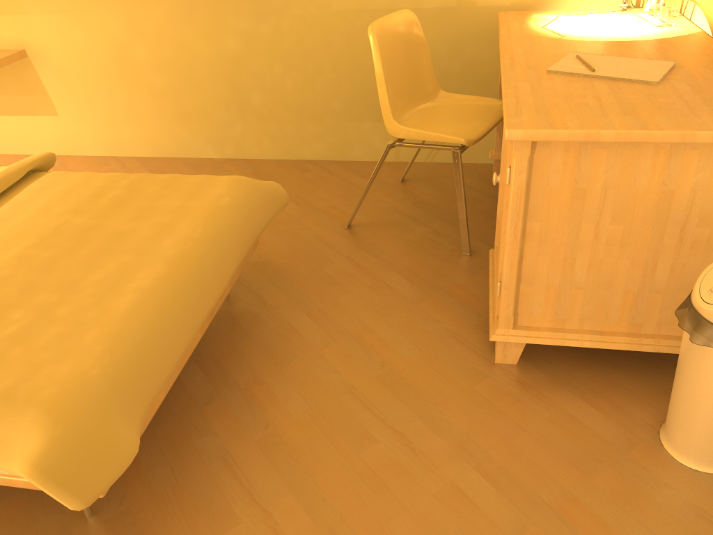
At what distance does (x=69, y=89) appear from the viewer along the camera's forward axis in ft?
10.6

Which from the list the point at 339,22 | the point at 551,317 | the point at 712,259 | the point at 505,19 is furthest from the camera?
the point at 339,22

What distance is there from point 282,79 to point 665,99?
6.27ft

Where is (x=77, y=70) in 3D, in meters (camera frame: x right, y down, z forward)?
(-1.43, -1.01, 3.16)

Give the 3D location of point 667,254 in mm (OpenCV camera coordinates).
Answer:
(781, -32, 1551)

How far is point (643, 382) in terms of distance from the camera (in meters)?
1.71

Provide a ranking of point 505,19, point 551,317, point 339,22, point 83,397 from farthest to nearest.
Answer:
point 339,22 → point 505,19 → point 551,317 → point 83,397

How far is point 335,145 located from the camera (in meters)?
3.13

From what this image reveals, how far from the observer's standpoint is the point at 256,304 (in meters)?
2.13

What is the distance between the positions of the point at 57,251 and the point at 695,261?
5.41ft

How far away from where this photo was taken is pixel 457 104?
8.24 ft

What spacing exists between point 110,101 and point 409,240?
1848mm

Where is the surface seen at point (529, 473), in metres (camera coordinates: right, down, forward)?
(0.41, 0.49, 1.48)

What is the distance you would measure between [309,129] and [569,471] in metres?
2.15

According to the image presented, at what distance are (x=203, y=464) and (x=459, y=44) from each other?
2097 mm

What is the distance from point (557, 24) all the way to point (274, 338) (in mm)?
1554

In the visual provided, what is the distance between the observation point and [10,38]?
3130mm

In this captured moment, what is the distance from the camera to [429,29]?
2.75 metres

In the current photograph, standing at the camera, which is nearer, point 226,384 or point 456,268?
point 226,384

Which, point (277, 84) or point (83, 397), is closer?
point (83, 397)

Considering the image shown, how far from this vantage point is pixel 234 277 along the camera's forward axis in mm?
1920

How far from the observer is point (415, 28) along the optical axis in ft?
7.91

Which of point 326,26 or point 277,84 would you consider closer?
point 326,26
